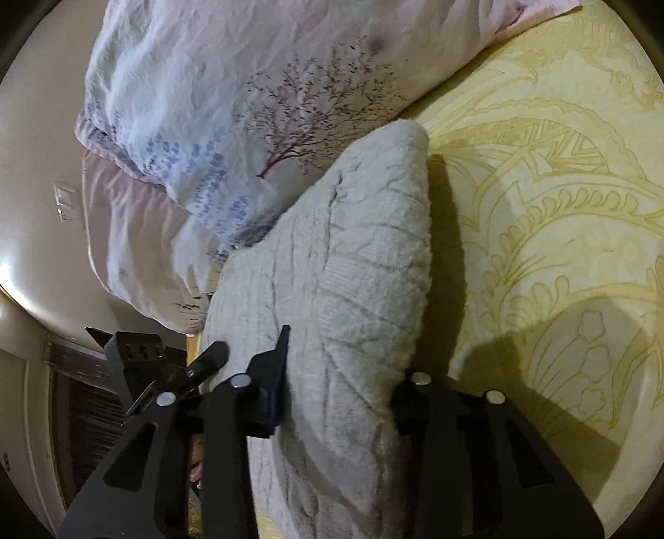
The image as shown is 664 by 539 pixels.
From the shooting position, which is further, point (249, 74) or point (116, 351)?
point (116, 351)

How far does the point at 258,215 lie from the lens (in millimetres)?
241

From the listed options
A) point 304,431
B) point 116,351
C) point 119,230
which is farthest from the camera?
point 119,230

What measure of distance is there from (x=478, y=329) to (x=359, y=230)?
64 mm

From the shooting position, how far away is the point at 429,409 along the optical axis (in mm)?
65

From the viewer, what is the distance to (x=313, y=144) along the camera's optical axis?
0.577 feet

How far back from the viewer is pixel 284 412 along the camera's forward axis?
79 mm

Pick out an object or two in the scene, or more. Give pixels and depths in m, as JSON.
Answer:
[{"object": "floral duvet", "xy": [207, 103], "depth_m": 0.144}]

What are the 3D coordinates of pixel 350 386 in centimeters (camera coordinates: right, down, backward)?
(0.6, 3.5, -7.5)

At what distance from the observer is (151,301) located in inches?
17.13

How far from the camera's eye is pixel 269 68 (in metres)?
0.121

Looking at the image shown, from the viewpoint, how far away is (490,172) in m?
0.100

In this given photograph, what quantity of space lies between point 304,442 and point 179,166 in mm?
248

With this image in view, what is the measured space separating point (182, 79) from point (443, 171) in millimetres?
195

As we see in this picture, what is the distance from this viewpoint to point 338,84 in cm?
13.1

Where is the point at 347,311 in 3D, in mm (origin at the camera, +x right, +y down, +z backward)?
(6, 13, -86)

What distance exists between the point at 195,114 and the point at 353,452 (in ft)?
0.751
